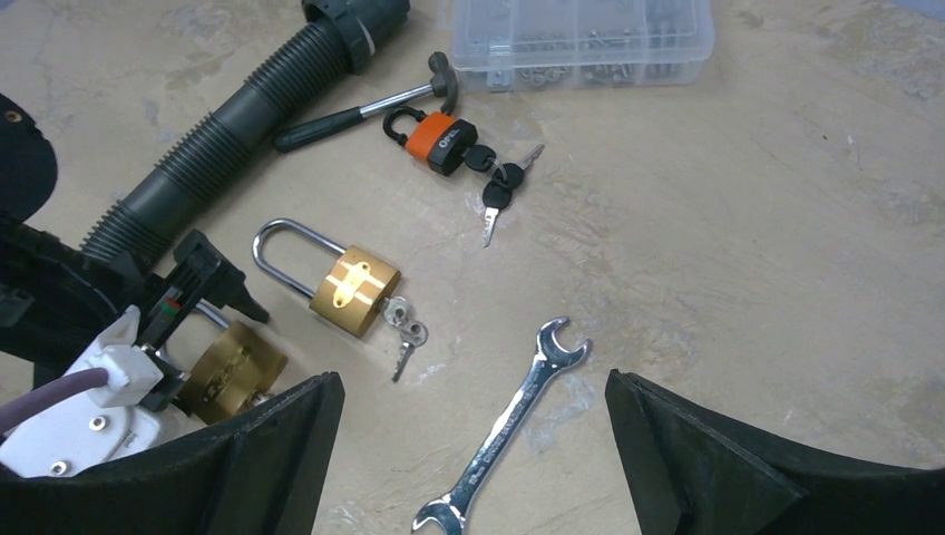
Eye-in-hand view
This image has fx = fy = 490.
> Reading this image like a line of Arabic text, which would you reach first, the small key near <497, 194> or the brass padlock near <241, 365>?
The small key.
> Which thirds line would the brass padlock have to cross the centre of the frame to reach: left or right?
Right.
